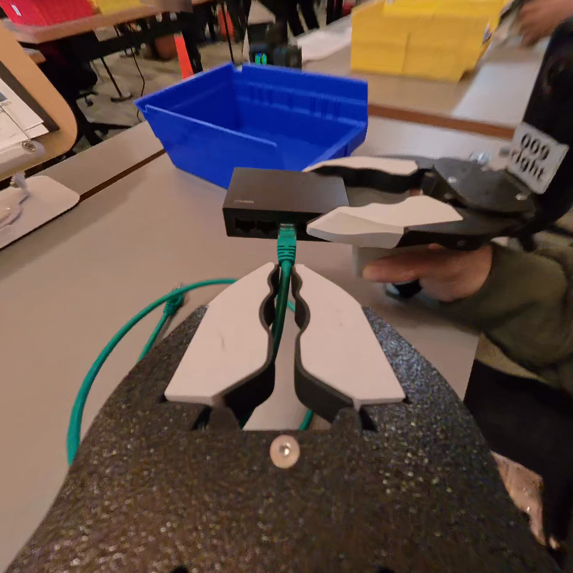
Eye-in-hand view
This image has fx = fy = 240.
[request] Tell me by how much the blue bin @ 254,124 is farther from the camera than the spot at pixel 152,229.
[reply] 0.148 m
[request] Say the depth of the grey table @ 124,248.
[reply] 0.330 m
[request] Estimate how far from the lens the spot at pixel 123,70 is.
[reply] 3.460 m
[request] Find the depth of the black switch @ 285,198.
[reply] 0.157 m
